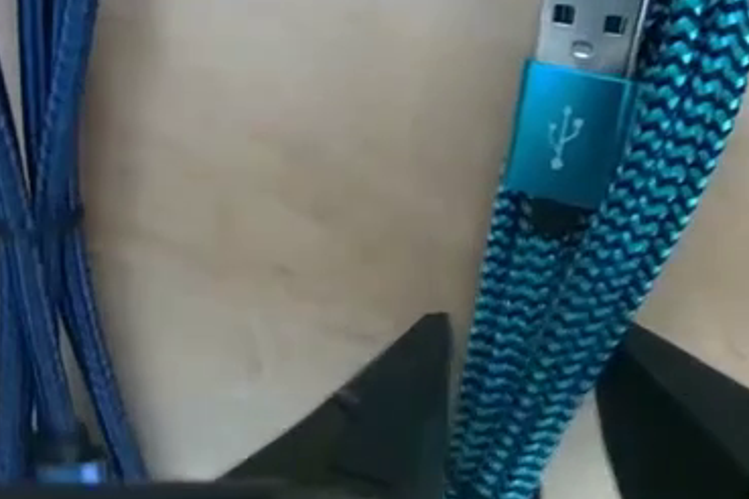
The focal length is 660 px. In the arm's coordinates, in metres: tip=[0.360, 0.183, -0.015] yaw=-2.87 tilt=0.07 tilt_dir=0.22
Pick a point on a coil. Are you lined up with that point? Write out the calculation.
Coil: at (516, 384)
Spot straight below the gripper: (535, 348)
Offset right in the image ≈ -0.003 m
Offset up in the image ≈ 0.007 m, after correcting for the viewing angle (in raw pixels, the point is below the landing spot)
Image right, in the arm's axes = (cos(yaw), sin(yaw)) = (cos(-2.87), sin(-2.87)) = (-0.963, -0.268)
Image up, in the arm's axes = (-sin(yaw), cos(yaw)) = (0.268, -0.963)
Move = offset right · image right + offset up · image up = -0.003 · (-0.963, -0.268) + 0.007 · (0.268, -0.963) = (0.005, -0.006) m
Target = tip + move = (0.360, 0.183) + (0.005, -0.006) = (0.365, 0.177) m
Length of the move = √(0.005² + (-0.006)²) = 0.008 m
Lined up (within 0.02 m)? 0.008 < 0.02, so yes
